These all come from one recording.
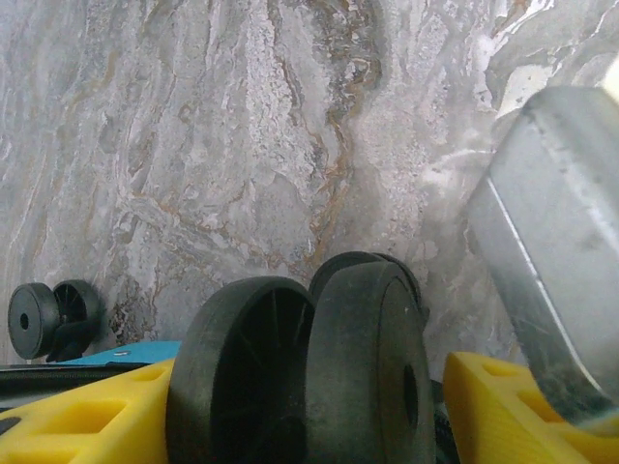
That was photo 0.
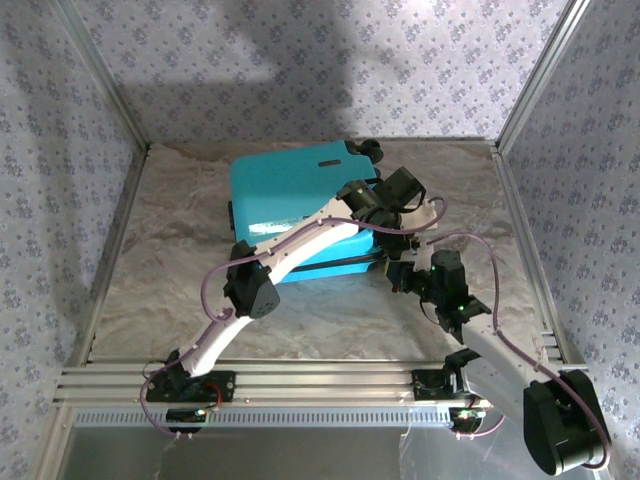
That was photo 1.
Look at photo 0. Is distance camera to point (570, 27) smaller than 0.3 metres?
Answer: Yes
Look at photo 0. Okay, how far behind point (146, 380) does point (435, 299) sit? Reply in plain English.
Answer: Something like 0.155 metres.
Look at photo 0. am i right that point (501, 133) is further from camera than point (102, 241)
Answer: No
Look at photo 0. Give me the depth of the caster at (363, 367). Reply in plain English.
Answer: About 0.062 metres.
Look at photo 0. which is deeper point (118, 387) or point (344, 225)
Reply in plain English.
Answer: Point (344, 225), by depth.
